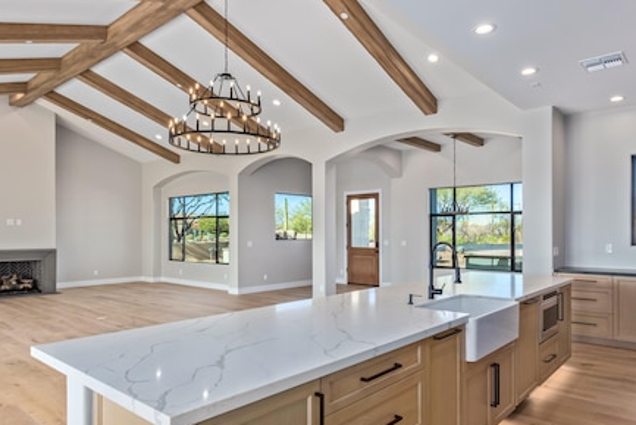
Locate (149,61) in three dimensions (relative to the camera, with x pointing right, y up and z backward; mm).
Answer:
(-2483, 2218, -6990)

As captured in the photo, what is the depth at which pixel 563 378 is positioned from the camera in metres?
4.11

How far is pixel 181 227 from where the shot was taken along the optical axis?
11.6 metres

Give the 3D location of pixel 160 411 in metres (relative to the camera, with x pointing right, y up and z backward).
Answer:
(-0.37, -0.47, -1.10)

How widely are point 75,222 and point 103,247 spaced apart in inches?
34.3

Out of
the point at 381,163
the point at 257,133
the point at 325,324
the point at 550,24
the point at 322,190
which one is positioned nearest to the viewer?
the point at 325,324

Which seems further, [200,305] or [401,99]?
[200,305]

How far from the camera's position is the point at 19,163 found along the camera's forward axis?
9511 millimetres

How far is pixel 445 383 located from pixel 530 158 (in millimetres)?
4326

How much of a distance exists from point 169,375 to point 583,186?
19.6 ft

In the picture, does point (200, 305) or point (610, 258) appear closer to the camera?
point (610, 258)

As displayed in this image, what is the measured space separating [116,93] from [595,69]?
7458 millimetres

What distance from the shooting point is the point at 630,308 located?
4981mm

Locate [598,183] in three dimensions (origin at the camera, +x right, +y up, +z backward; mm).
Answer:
(3516, 362, -5770)

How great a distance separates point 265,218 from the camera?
33.9ft

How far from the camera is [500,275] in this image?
4381 millimetres

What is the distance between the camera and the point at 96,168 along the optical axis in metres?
11.3

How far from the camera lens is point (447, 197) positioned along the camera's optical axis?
367 inches

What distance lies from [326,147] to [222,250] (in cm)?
410

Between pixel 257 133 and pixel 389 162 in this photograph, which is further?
pixel 389 162

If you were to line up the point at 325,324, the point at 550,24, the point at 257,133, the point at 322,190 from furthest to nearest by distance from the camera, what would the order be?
the point at 322,190 > the point at 257,133 > the point at 550,24 > the point at 325,324

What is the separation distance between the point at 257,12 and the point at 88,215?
7.71 metres

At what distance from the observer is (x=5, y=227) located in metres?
9.30
